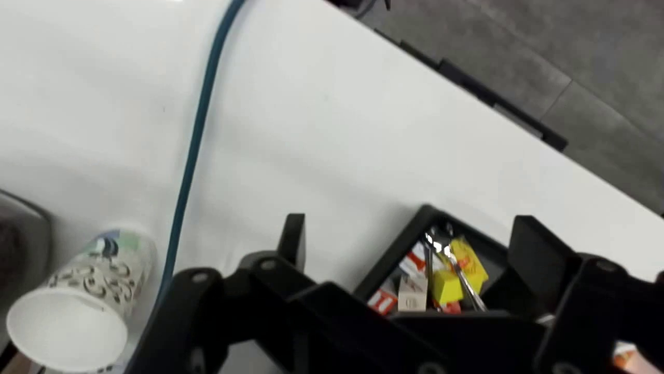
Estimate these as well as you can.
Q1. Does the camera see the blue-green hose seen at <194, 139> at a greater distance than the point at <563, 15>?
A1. No.

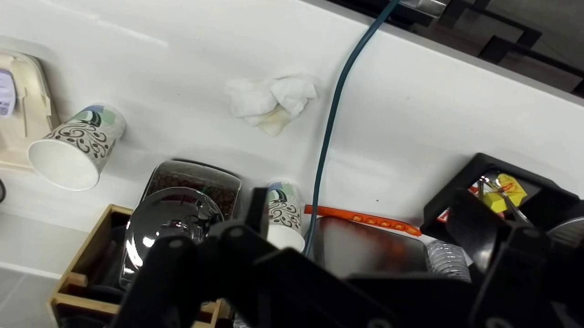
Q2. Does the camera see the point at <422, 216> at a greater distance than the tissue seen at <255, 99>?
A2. Yes.

